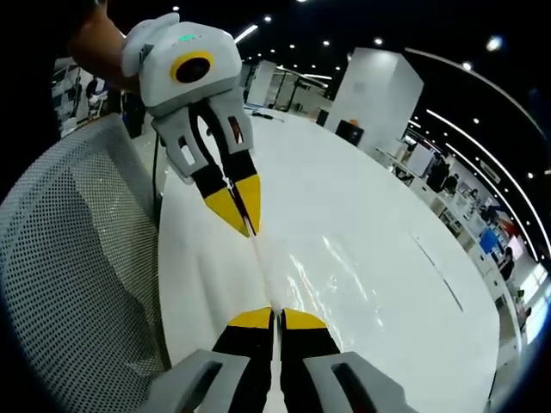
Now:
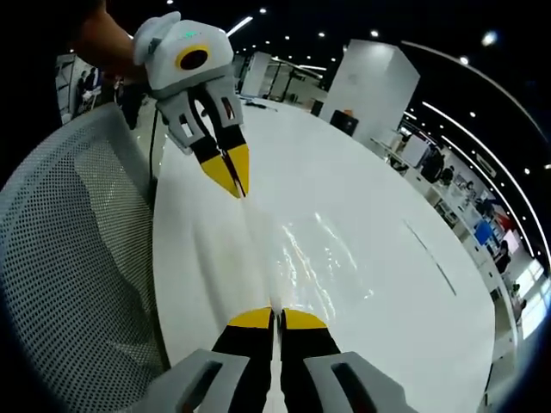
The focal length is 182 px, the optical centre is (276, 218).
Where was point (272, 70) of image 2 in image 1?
[277, 79]
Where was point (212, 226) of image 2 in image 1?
[218, 252]
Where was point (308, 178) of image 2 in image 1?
[316, 196]
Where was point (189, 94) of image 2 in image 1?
[190, 111]
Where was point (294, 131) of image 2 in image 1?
[301, 144]
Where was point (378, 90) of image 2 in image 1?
[383, 99]
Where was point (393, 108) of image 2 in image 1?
[397, 117]
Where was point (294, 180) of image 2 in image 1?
[302, 199]
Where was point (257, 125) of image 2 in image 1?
[265, 138]
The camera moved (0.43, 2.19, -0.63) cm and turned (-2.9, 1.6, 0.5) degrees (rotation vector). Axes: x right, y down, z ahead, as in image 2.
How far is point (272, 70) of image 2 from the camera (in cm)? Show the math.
Same point in image 1: (277, 79)
Lens distortion: too large to triangulate
Estimated depth ≈ 388.3 cm
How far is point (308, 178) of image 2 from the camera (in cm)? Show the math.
Same point in image 1: (316, 196)
Lens distortion: small
Corrected for the turn = (316, 196) rotated by (2.9, -1.6, -0.5) degrees = (311, 186)
Disparity in y = 186 − 178 = 8 px, too small to triangulate
Estimated depth ≈ 41.2 cm
